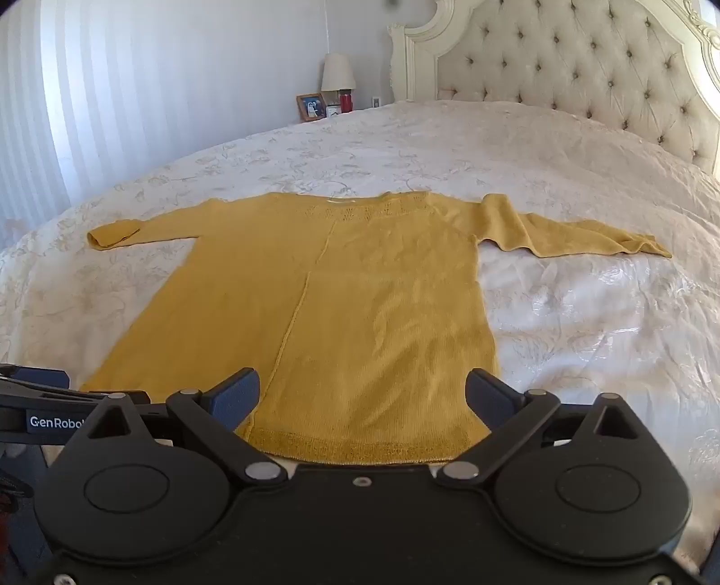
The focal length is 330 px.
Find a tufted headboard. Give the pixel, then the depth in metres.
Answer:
[586, 67], 0.827 metres

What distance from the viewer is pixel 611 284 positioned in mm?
345

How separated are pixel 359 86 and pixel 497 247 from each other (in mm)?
1694

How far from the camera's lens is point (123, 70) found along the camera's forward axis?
3.028 ft

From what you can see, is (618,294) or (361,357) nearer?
(361,357)

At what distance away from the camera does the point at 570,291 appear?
34.1cm

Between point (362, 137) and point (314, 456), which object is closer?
point (314, 456)

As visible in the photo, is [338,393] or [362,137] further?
[362,137]

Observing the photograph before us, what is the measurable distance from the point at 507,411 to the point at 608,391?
216mm

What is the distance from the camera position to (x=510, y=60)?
1.027 meters

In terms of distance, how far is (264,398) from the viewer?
9.70 inches

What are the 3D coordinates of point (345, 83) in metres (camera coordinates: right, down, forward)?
(-0.112, -1.146, 1.544)

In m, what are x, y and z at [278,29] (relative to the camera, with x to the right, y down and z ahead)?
(-0.485, -1.457, 1.354)

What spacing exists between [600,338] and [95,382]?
1.696 ft

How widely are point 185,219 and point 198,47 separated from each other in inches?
51.11

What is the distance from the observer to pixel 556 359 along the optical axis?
267mm

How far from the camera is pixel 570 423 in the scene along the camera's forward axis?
0.075 m

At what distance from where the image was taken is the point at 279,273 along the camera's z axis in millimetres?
390
